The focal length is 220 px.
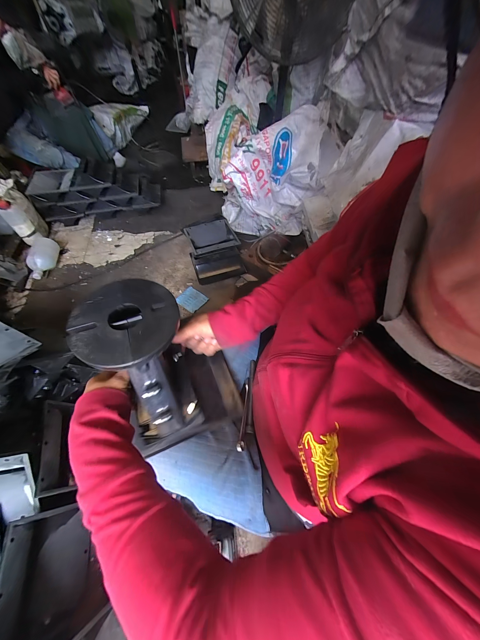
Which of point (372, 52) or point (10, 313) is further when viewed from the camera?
point (10, 313)

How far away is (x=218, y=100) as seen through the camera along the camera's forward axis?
6.006ft

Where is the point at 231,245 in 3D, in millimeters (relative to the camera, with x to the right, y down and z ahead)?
(-43, -371, 1107)

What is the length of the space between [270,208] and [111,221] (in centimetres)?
108.6

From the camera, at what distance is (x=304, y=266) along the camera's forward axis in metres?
0.407

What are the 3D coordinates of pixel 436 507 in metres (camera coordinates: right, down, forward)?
(0.093, 0.089, 0.106)

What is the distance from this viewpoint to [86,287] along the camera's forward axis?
1192 mm

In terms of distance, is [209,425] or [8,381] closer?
[209,425]

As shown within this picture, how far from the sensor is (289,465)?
0.977 ft

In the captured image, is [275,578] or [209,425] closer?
[275,578]

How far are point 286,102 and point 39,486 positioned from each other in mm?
1944

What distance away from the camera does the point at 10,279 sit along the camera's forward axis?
3.903 ft

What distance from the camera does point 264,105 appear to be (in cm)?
154.4

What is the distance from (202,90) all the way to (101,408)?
2.588 m

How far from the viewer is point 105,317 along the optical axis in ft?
0.826

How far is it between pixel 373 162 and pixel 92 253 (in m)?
1.441

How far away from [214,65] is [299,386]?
8.985 ft

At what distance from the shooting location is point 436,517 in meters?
0.102

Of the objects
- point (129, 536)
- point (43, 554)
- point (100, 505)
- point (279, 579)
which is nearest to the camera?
point (279, 579)

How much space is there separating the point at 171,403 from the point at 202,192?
1.712 m

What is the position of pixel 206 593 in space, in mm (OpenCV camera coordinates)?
(-26, 209, 169)

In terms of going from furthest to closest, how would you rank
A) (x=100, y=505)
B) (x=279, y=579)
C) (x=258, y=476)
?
(x=258, y=476) > (x=100, y=505) > (x=279, y=579)

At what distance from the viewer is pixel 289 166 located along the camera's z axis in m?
1.031
